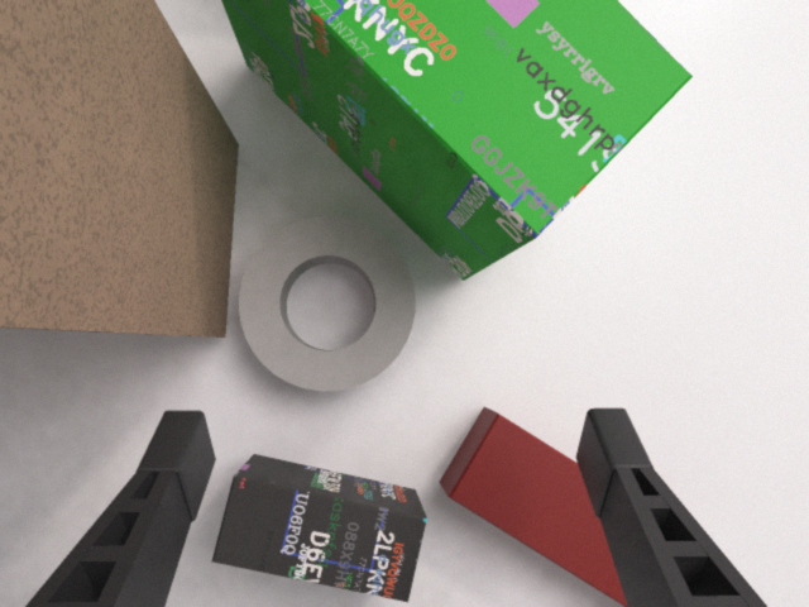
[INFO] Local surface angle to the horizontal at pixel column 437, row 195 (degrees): 90 degrees
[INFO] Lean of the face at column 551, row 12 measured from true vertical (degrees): 90 degrees
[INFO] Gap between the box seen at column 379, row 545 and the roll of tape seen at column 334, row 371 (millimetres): 28 mm
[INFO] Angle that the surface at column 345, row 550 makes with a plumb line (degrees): 90 degrees
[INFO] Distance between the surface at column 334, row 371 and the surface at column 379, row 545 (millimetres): 56 mm
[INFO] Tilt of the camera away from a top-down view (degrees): 6 degrees
